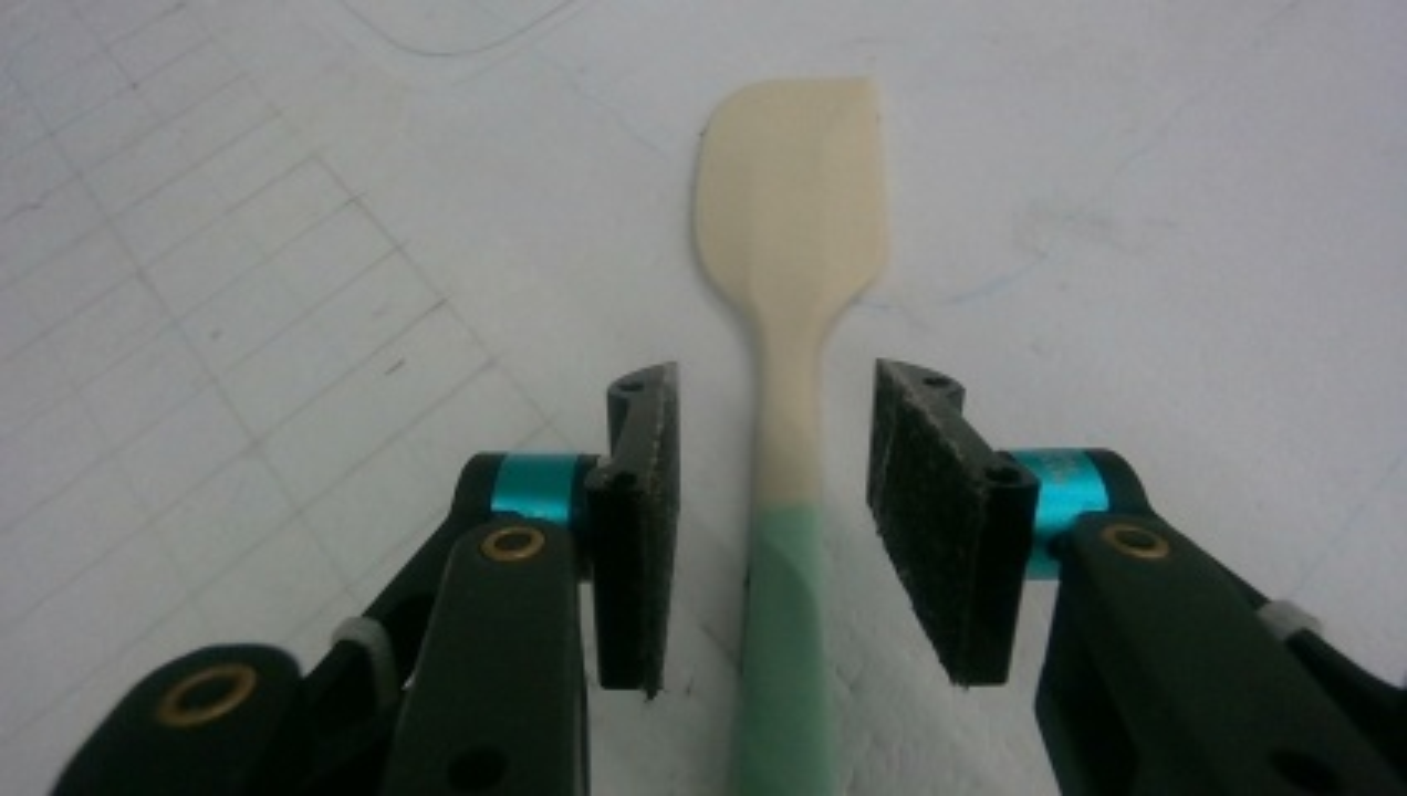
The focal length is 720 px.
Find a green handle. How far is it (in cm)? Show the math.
Pixel: (784, 711)
Endpoints: (744, 650), (824, 650)
Size in pixels = 824 - 744 = 80 px
Actual size: about 1.3 cm
Depth = focal length * actual size / size in pixels = 720 * 1.3 / 80 = 11.7 cm
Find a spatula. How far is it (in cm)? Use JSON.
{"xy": [788, 200], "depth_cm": 16.1}
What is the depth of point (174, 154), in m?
0.181
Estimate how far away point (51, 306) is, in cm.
16.5
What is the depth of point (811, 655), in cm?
12.2
